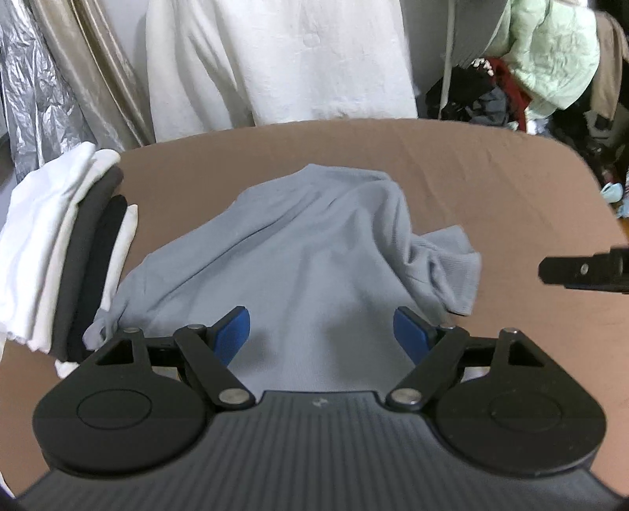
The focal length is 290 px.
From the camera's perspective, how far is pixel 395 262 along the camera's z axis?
348 mm

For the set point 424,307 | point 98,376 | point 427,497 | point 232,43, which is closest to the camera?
point 427,497

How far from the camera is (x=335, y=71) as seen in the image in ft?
1.95

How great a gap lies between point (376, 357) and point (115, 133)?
1248mm

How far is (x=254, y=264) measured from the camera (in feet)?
1.21

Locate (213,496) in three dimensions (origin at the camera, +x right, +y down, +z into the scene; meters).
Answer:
(-0.019, 0.041, 0.037)

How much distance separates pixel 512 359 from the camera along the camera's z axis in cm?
8.2

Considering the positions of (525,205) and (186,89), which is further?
(186,89)

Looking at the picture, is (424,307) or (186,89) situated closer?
(424,307)

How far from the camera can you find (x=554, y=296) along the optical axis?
301 mm

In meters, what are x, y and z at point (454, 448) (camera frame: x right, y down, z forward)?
(0.028, 0.038, 0.047)

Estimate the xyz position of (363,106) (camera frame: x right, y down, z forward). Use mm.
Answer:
(111, -393, 660)

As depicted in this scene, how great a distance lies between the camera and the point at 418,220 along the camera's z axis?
0.39 m

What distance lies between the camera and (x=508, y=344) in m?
0.08

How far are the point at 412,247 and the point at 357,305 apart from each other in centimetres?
10.3

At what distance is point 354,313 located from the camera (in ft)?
1.06

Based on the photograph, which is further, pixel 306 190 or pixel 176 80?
pixel 176 80

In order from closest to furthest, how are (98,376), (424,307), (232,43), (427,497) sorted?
(427,497)
(98,376)
(424,307)
(232,43)

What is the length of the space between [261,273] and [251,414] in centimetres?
30.6

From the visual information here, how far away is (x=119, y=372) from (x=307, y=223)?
34.2 centimetres

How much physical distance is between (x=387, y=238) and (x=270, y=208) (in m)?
0.17

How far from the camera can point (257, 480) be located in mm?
42

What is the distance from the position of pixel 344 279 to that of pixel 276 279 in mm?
82
